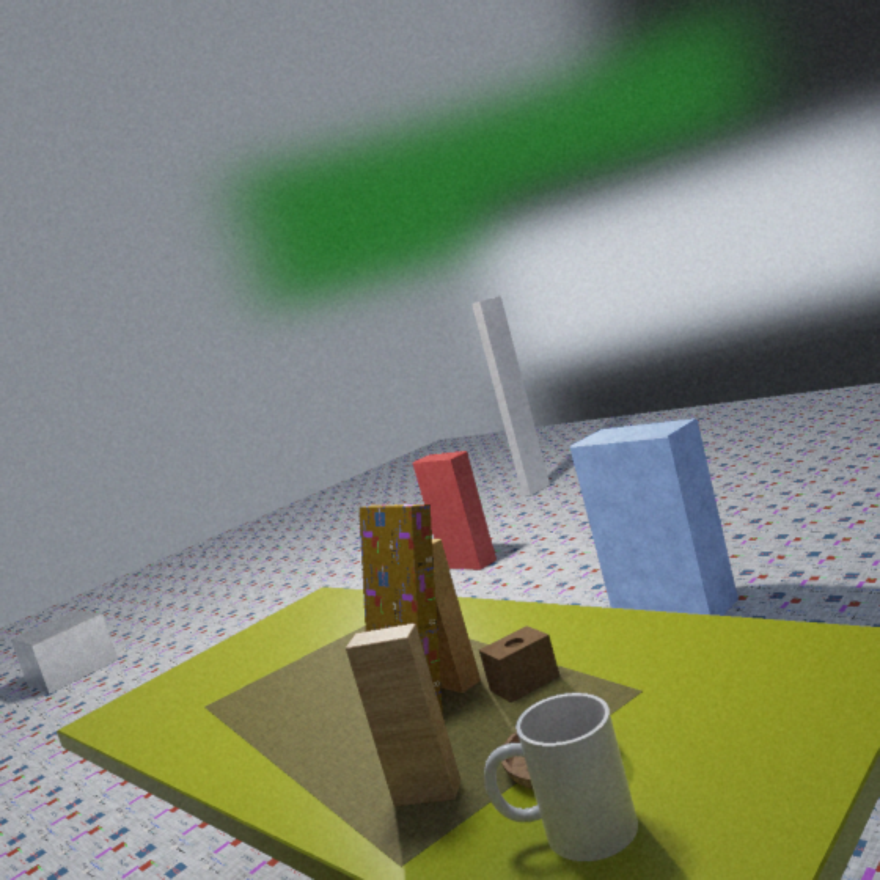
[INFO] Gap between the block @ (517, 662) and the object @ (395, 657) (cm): 13.6
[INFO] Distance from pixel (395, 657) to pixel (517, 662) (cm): 21.4
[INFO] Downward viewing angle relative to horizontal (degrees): 8
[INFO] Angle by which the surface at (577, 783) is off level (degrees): 90
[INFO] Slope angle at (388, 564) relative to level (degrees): 74
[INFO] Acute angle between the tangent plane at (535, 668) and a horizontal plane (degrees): 90
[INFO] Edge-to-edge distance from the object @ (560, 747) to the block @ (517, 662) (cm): 20.0
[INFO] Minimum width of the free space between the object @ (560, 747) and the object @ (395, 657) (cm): 8.5
